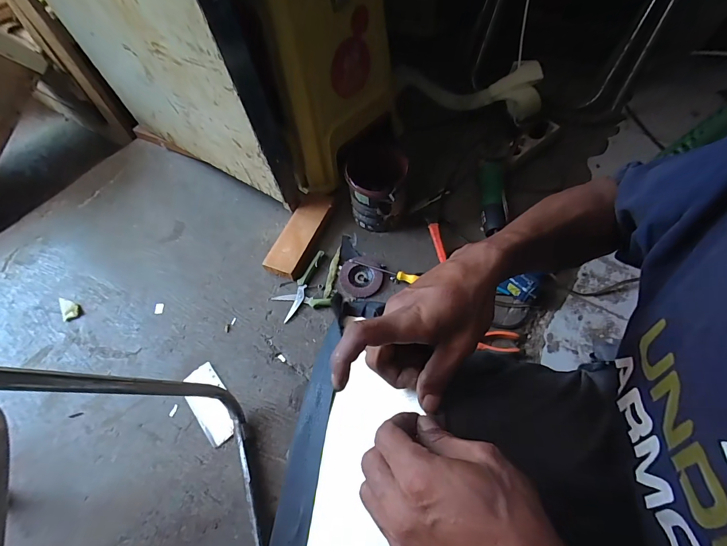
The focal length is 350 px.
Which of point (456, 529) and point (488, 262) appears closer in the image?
point (456, 529)

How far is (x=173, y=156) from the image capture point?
1005 mm

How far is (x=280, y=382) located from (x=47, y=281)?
0.639 meters

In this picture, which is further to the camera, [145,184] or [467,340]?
[145,184]

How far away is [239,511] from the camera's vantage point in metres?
0.597

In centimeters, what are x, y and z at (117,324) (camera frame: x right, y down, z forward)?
(-54.3, 11.5, 77.2)

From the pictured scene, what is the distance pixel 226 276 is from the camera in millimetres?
823

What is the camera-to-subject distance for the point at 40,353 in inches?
29.39

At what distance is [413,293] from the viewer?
0.287 m

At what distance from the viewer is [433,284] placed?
0.933 ft

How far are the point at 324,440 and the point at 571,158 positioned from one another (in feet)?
3.226

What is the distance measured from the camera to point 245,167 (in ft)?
2.670

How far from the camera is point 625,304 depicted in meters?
0.723

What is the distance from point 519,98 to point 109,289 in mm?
1100

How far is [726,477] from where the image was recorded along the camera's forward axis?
0.208 m

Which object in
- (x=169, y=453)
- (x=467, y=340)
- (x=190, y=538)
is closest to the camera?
(x=467, y=340)

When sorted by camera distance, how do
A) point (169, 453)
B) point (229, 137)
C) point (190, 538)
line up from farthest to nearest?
point (229, 137), point (169, 453), point (190, 538)

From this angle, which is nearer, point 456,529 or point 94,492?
point 456,529

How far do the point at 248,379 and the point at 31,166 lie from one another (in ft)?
4.146

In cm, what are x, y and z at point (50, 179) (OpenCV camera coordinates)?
(-111.1, -33.2, 123.9)

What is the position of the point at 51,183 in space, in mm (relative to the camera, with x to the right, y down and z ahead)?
(-1099, -314, 1230)

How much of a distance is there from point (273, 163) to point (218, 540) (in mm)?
701

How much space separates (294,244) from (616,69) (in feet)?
3.350
